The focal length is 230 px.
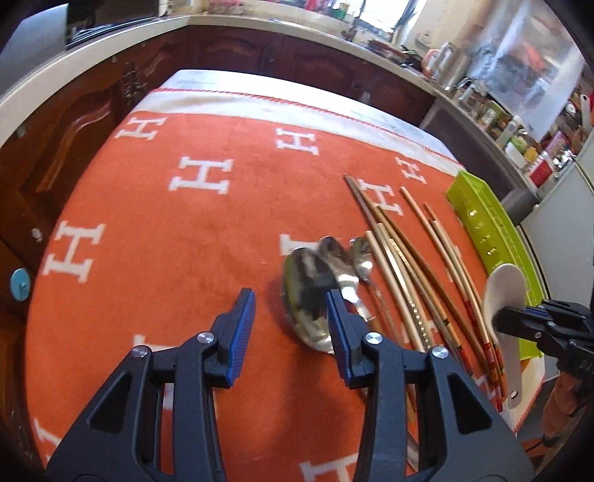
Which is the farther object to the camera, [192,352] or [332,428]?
[332,428]

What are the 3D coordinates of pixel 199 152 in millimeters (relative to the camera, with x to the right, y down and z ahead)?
(-80, -71, 180)

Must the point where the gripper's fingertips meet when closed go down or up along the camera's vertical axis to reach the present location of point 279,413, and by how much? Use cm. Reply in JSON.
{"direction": "down", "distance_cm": 5.7}

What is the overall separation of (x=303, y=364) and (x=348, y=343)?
4.8 cm

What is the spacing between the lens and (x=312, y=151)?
0.742 ft

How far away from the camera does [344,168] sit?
22.5 cm

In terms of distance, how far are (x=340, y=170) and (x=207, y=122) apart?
0.487 feet

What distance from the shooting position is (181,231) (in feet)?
0.44

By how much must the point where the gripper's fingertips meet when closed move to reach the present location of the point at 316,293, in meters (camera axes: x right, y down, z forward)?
(0.014, -0.004, -0.014)

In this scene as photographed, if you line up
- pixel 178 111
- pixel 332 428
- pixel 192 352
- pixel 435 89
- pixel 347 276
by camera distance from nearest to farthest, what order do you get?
pixel 192 352, pixel 332 428, pixel 347 276, pixel 178 111, pixel 435 89

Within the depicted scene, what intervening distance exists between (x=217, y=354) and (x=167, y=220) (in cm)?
9.8

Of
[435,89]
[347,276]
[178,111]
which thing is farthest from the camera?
[435,89]

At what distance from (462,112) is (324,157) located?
0.89m

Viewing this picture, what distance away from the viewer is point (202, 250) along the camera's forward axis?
0.13 metres

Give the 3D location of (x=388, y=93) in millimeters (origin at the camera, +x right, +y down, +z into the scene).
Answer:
(430, -619, 807)

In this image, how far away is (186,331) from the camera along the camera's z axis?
0.336 feet

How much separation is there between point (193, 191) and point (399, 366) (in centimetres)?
16.1

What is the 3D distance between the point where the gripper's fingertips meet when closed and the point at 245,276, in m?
0.03

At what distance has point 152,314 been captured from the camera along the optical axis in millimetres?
101

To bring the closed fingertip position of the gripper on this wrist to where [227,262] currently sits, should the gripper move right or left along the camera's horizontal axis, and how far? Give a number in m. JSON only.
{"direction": "left", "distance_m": 0.037}

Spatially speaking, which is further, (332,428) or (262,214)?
(262,214)

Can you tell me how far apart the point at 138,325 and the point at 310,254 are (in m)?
0.11

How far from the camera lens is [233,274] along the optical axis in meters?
0.13

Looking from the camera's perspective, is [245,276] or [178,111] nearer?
[245,276]

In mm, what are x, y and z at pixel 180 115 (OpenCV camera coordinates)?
(-122, -131, 208)

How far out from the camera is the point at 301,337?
11.2 cm

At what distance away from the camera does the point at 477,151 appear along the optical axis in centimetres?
61.5
